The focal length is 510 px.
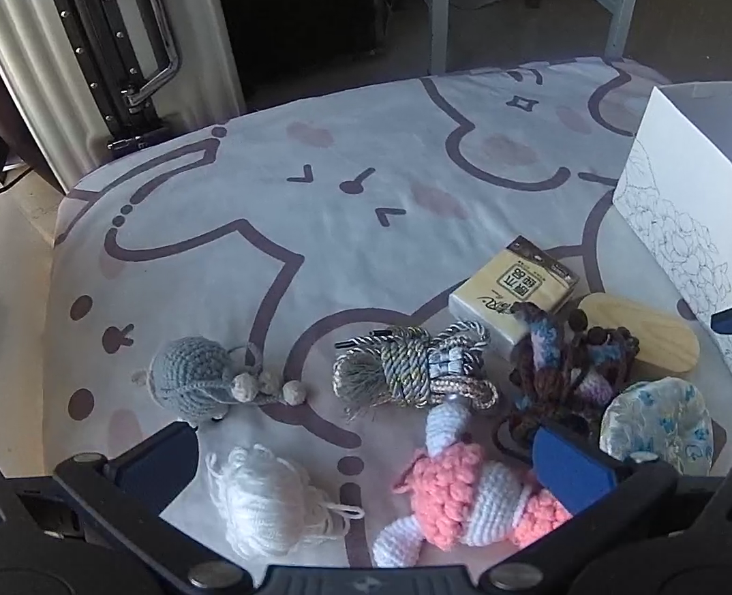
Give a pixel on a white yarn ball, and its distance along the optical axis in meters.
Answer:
(265,500), 0.216 meters

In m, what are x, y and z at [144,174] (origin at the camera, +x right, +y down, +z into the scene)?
(-0.205, -0.115, 0.433)

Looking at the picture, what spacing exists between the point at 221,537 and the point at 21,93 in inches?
17.18

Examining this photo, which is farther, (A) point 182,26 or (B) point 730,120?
(A) point 182,26

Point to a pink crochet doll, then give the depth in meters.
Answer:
[469,493], 0.217 meters

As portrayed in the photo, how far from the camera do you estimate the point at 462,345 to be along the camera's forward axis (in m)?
0.28

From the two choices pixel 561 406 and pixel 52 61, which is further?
pixel 52 61

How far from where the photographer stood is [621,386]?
0.846 ft

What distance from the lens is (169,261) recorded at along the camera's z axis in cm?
37.8

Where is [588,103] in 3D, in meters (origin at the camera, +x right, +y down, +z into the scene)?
(0.236, -0.207, 0.477)

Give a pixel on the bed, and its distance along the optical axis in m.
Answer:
[245,234], 0.386 m

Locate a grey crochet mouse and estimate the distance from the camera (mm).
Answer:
(197, 374), 268 mm

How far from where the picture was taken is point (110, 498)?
0.08 metres

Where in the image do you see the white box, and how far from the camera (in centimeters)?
(708, 193), 27.2 centimeters

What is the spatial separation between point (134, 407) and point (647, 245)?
39.3cm

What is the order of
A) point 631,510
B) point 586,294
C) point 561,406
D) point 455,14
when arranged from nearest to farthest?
point 631,510 < point 561,406 < point 586,294 < point 455,14

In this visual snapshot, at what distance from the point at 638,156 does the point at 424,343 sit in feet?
0.73

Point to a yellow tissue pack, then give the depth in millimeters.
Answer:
(510, 289), 309 millimeters

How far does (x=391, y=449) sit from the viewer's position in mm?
280

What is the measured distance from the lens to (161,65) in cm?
41.1

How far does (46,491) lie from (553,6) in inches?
50.56

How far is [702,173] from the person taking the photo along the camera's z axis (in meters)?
0.27

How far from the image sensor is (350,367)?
0.890 feet
